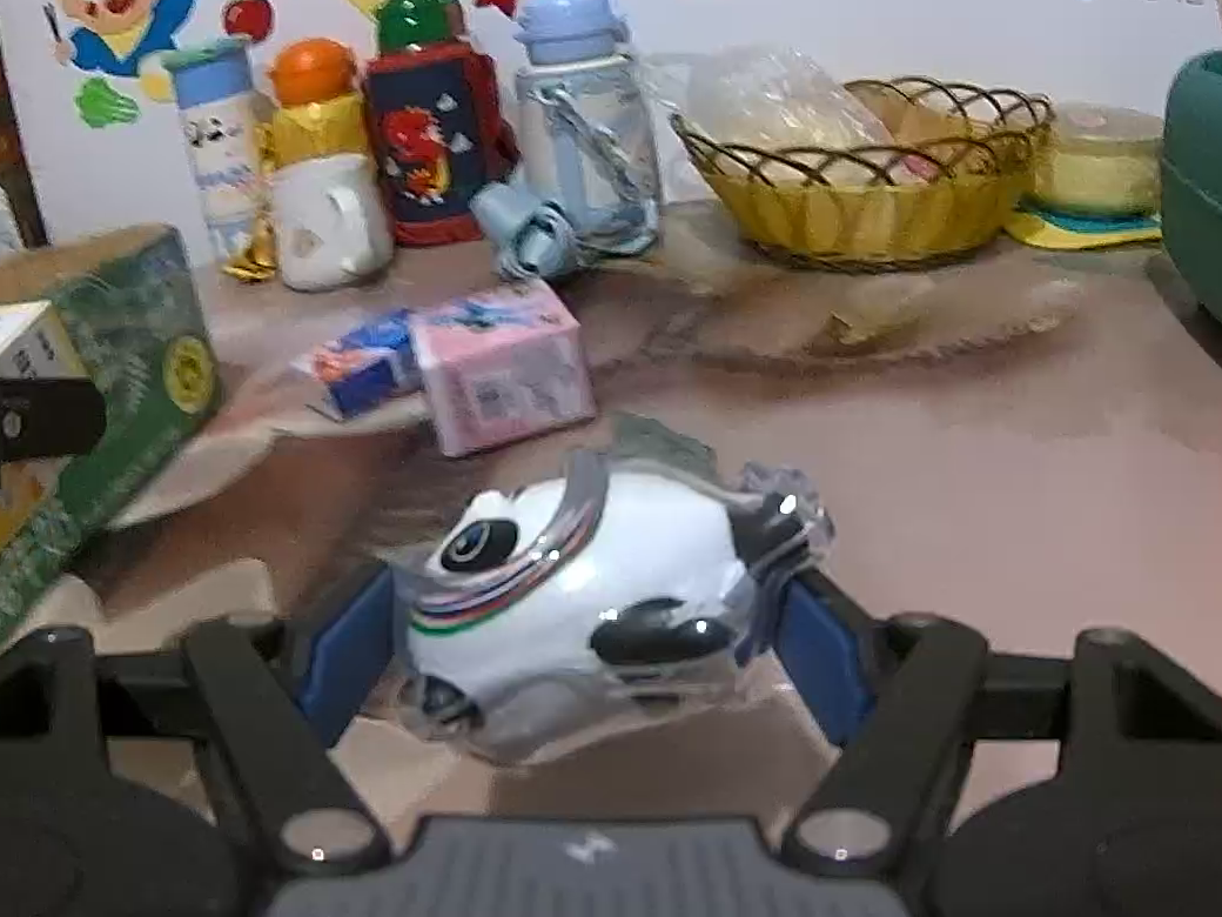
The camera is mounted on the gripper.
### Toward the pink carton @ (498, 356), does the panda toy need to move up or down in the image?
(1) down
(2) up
2

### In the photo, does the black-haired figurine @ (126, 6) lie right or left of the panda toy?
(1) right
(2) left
2

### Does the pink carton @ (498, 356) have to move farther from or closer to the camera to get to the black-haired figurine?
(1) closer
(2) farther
2

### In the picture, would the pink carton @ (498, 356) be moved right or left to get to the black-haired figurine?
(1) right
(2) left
2

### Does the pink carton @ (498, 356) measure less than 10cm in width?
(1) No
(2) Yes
2

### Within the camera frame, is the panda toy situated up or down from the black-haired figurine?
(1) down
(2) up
1

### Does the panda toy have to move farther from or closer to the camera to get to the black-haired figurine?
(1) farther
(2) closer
1

